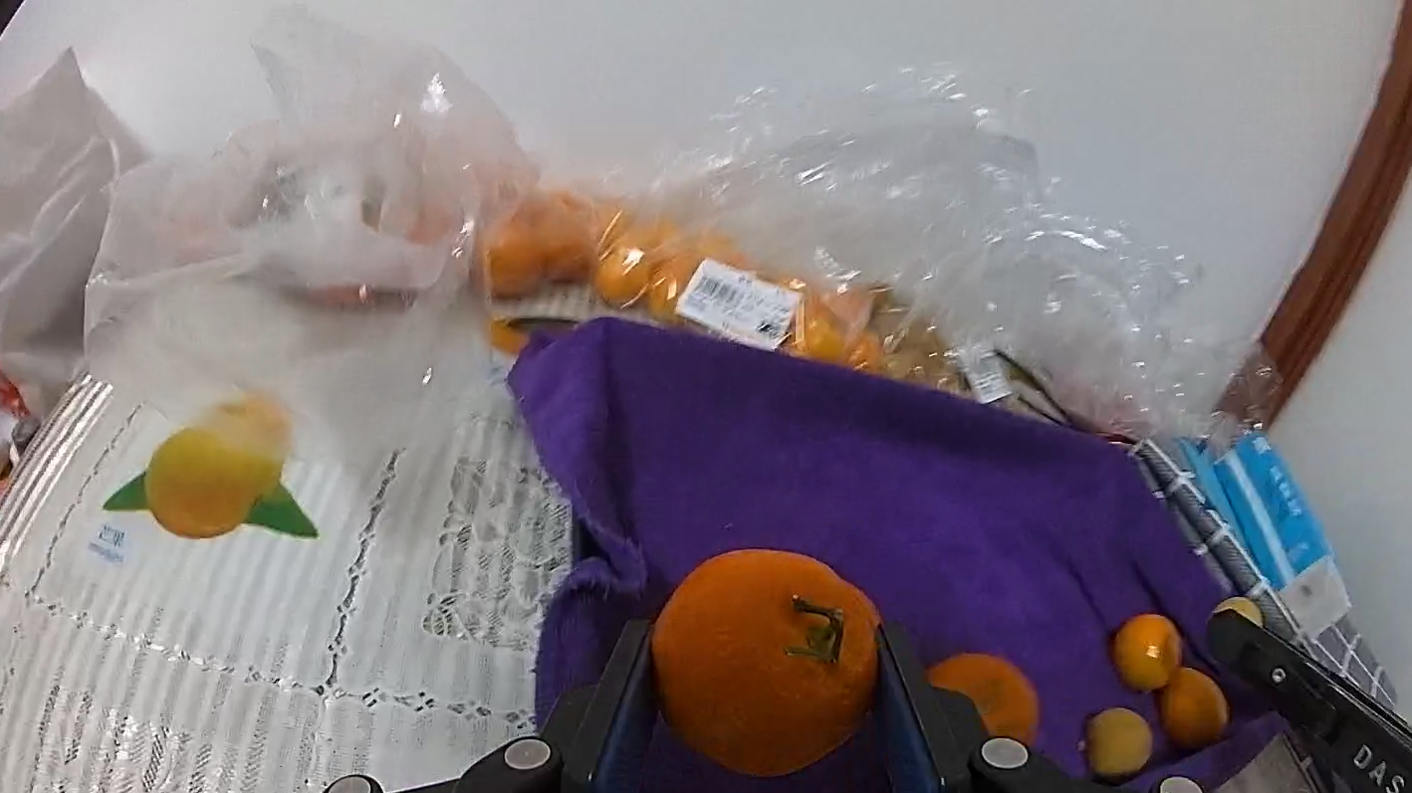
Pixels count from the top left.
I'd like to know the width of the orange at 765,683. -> about 41 mm
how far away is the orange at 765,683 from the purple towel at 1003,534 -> about 217 mm
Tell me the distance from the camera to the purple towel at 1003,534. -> about 283 mm
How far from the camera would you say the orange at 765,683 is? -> about 101 mm
